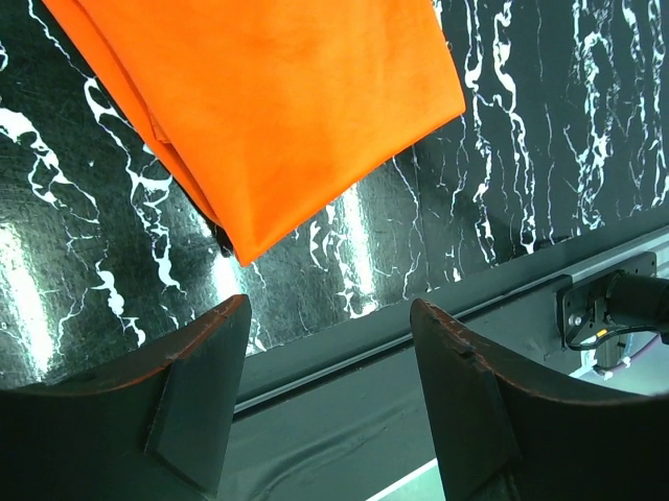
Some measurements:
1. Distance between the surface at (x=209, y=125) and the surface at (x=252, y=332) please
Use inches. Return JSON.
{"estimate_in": 5.6}
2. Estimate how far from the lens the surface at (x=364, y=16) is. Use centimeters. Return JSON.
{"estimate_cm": 27.4}
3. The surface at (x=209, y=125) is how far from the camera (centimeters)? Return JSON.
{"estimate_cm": 23.8}
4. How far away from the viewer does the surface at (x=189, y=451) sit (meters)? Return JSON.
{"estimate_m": 0.090}
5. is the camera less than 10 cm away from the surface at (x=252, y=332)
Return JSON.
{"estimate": false}
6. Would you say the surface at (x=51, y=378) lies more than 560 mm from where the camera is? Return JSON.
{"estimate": false}
